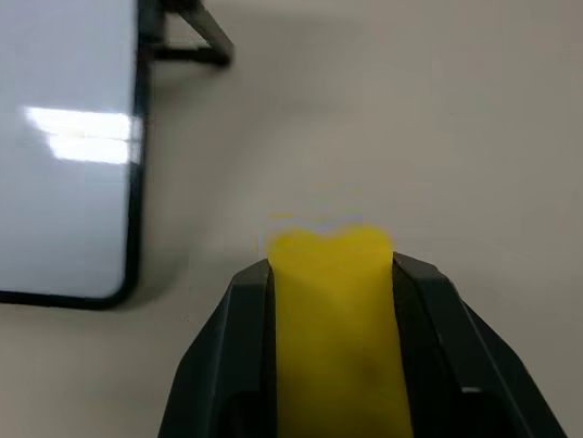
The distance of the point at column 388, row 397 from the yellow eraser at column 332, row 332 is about 16 mm.
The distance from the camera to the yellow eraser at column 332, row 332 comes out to 87 mm.
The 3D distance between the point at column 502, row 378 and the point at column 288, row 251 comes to 49 mm.
